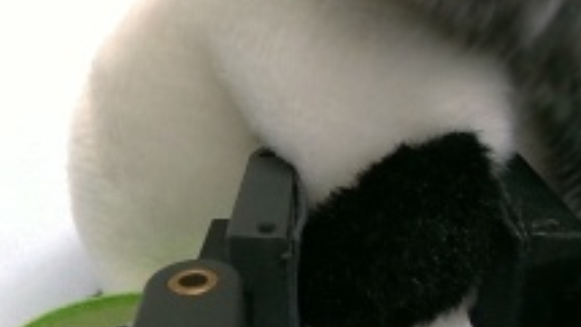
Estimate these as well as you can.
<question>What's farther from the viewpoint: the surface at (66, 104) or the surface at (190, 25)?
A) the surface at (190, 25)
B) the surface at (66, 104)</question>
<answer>B) the surface at (66, 104)</answer>
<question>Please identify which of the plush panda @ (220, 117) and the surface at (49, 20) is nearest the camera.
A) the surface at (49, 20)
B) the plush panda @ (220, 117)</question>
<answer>B) the plush panda @ (220, 117)</answer>
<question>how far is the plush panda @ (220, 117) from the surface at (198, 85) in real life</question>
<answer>6 mm</answer>
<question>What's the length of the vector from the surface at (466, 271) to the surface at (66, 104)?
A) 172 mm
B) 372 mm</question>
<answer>A) 172 mm</answer>
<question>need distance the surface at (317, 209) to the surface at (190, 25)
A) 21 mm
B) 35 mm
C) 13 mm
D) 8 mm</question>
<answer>B) 35 mm</answer>
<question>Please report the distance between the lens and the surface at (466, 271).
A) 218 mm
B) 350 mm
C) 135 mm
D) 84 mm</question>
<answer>D) 84 mm</answer>
